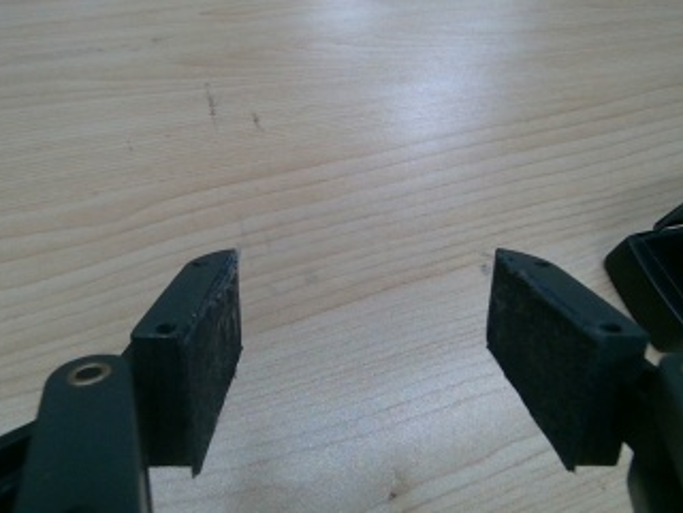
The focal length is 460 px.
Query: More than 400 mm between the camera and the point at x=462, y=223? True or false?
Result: False.
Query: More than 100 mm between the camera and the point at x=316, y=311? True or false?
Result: True.
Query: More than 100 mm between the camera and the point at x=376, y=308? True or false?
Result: True.
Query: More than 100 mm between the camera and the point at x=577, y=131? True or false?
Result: True.
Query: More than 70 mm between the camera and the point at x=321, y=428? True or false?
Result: True.
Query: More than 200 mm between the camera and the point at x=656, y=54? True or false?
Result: True.
